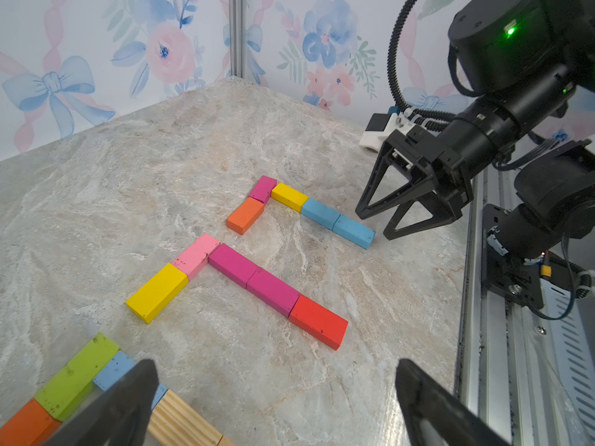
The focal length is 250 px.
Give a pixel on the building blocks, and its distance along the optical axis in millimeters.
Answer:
(272, 288), 292 millimeters

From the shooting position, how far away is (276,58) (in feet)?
2.408

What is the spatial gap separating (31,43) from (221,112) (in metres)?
0.332

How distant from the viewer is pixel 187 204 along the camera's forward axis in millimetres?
381

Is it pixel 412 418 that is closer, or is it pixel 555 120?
pixel 412 418

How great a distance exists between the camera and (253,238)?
1.174 feet

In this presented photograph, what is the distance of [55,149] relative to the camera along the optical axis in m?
0.412

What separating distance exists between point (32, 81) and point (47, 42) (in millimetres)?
67

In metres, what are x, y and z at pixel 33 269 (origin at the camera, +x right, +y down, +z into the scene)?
(-0.314, 0.051, 0.270)

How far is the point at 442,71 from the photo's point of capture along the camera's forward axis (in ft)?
1.923

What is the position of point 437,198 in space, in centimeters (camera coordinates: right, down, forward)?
(16.8, -2.8, 31.9)

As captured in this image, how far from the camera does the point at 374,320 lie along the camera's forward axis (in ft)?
1.005

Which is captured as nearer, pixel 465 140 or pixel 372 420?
pixel 372 420

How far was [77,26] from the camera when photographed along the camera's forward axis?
0.421 metres

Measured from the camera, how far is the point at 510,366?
30.1cm

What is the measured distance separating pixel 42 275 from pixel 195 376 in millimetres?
218

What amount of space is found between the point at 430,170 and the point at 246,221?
0.231 meters

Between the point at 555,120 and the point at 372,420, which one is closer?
the point at 372,420
